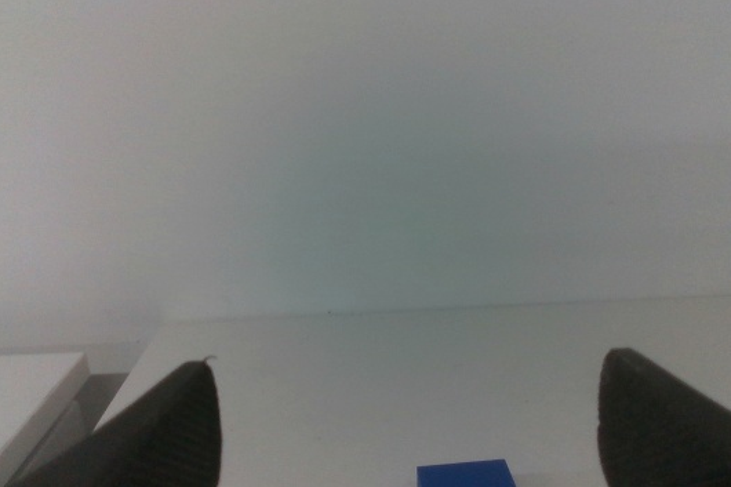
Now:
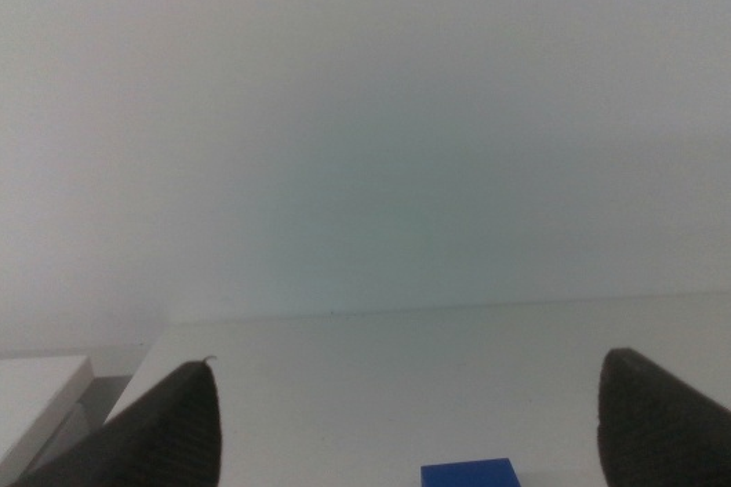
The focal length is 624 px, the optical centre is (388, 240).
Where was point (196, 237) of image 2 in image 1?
[194, 235]
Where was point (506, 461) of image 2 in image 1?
[502, 462]
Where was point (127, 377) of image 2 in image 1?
[123, 374]
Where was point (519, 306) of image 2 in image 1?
[517, 307]
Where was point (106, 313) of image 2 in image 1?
[103, 311]
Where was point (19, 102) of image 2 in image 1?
[18, 98]
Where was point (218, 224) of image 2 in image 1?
[216, 222]
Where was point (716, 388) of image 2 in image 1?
[714, 390]
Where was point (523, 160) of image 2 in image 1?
[522, 161]
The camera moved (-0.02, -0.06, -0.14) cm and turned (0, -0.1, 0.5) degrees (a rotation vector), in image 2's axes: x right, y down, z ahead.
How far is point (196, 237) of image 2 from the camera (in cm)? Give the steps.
Match in image 1: (194, 235)
Lens distortion: small
Corrected for the turn = (194, 235) rotated by (0, 0.1, -0.5) degrees = (195, 237)
Disparity in x = 195 - 196 = -1 px, too small to triangulate
Depth by eye ≈ 62.3 cm
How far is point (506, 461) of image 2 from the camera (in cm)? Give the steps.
Match in image 1: (502, 462)
Lens distortion: small
Corrected for the turn = (502, 462) rotated by (0, 0.1, -0.5) degrees = (505, 461)
Disparity in x = 505 - 506 = -1 px, too small to triangulate
Depth by eye ≈ 34.3 cm
